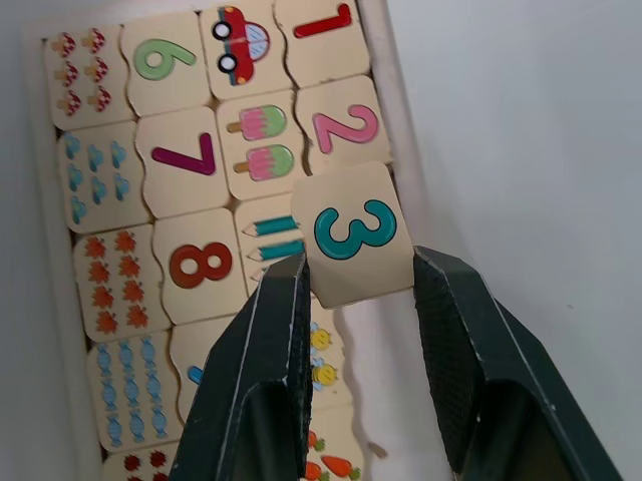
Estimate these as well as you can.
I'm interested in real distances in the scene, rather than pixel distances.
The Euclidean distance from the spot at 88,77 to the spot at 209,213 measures 0.065m.
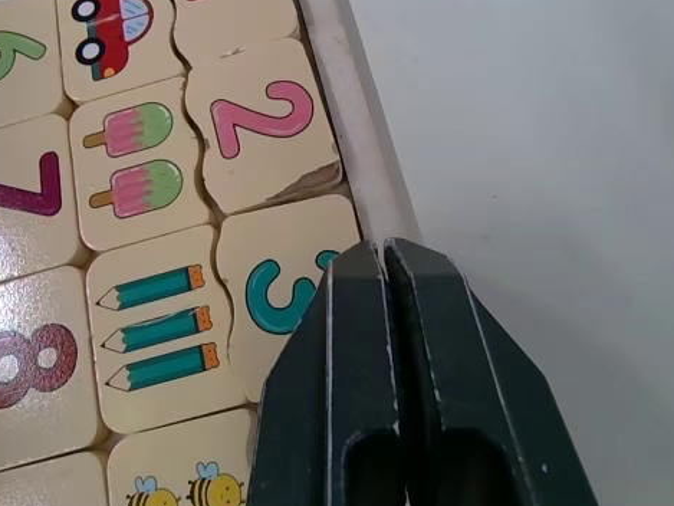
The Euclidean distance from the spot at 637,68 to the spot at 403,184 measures 0.056m.
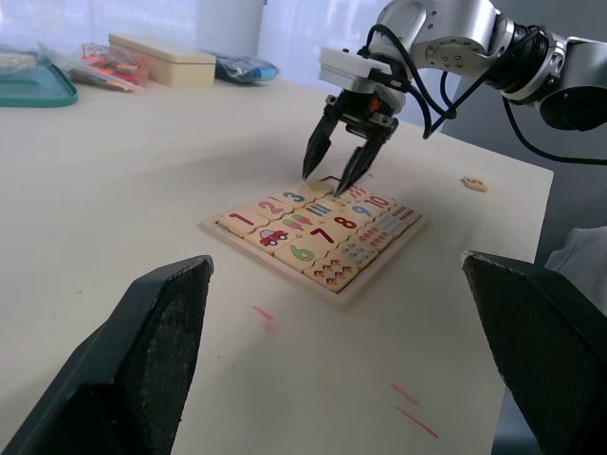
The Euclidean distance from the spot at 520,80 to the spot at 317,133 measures 0.207m.
